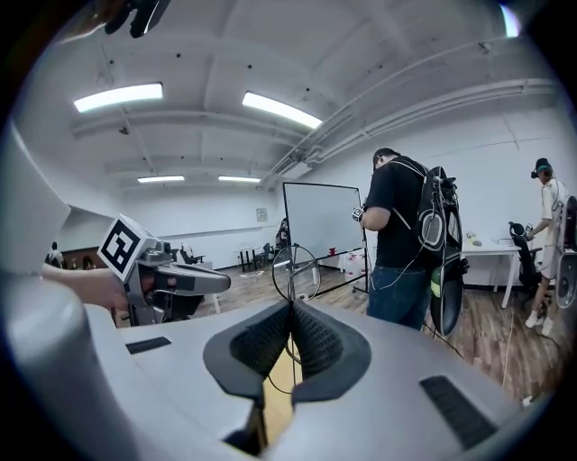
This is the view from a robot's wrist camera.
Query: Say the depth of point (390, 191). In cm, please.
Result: ~58.7 cm
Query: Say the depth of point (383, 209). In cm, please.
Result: ~58.6 cm
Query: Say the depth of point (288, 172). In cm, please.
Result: ~407.5 cm
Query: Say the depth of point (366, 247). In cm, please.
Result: ~202.6 cm
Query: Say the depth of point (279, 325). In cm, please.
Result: ~8.7 cm
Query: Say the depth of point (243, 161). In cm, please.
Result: ~404.0 cm
